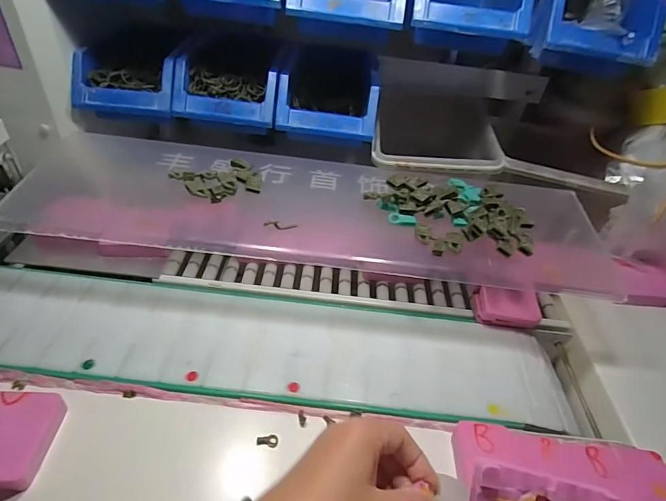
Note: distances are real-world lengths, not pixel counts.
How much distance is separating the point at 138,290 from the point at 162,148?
18.5 cm

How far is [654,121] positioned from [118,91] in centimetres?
67.6

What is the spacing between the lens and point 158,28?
1.881 feet

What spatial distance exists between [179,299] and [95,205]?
0.203 m

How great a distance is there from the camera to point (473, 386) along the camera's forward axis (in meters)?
0.401

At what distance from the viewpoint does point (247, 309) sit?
0.445m

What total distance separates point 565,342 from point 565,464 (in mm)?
184

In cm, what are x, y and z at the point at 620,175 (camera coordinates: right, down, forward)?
(36.7, -9.6, 52.0)

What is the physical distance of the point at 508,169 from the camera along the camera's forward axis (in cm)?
51.9

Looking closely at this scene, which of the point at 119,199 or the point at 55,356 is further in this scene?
the point at 119,199

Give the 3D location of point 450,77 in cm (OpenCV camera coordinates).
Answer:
(18.2, -26.8, 63.1)

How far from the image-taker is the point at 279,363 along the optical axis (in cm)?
40.2

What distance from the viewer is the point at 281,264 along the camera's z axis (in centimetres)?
51.7

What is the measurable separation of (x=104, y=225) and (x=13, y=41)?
221 millimetres

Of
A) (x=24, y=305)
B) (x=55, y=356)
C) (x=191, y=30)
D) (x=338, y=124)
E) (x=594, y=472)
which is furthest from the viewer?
(x=191, y=30)

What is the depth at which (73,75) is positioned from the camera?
0.503 metres

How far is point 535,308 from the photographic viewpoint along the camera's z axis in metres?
0.466

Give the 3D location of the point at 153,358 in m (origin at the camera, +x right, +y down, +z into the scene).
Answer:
(-0.170, 0.102, 0.388)

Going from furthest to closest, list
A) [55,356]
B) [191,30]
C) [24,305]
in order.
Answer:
[191,30] → [24,305] → [55,356]

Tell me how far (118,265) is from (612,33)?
61.6 centimetres

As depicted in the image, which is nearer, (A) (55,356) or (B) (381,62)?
(A) (55,356)

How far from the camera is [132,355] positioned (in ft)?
1.271
